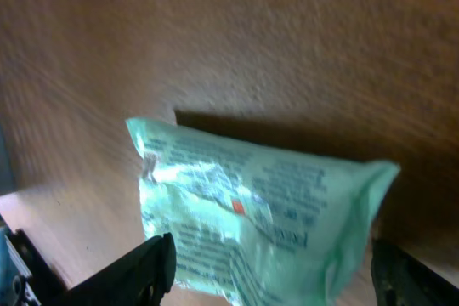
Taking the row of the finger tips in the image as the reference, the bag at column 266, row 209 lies above it.
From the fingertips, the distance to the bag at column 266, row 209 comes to 0.6 inches.
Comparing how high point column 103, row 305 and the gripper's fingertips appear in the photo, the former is lower.
